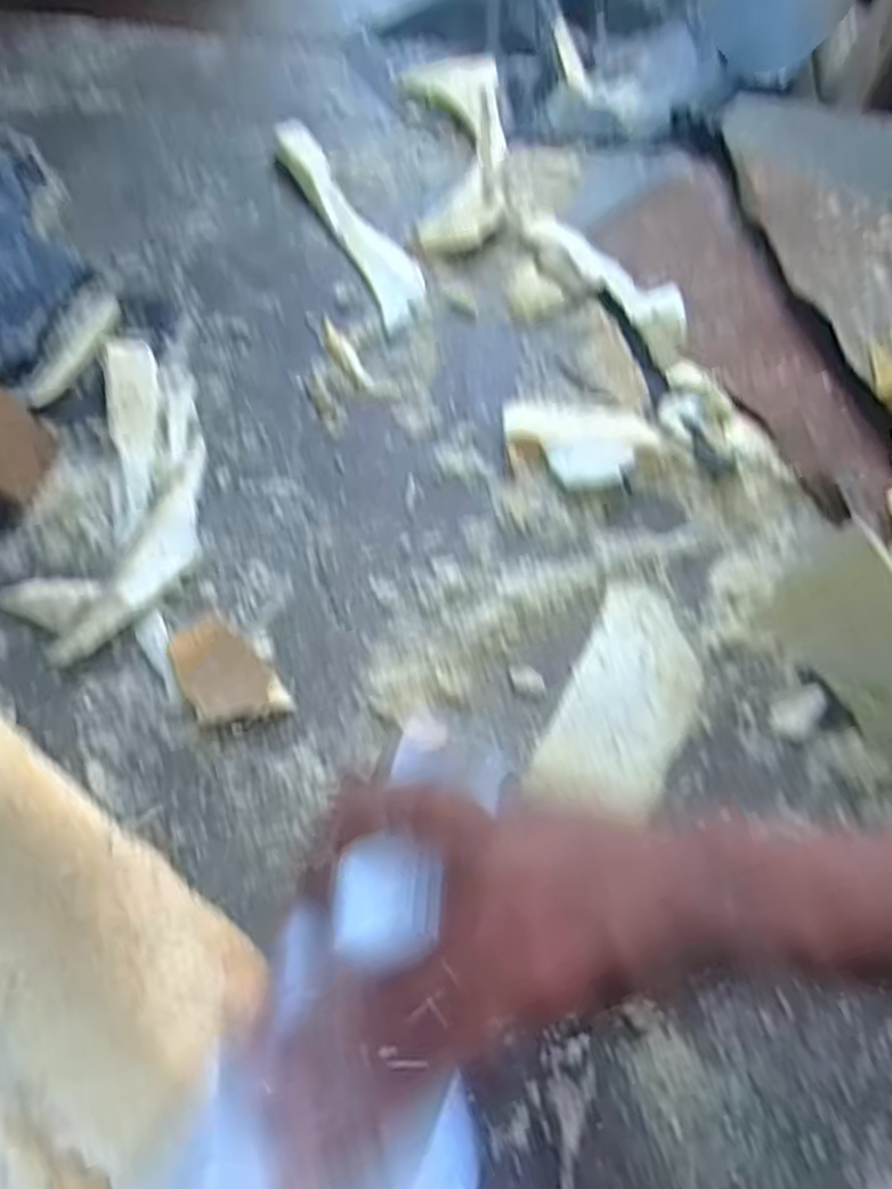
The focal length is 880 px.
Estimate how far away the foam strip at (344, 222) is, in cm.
74.7
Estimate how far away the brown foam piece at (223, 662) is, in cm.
57.2
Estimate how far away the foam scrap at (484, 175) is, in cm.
77.4
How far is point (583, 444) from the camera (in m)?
0.649
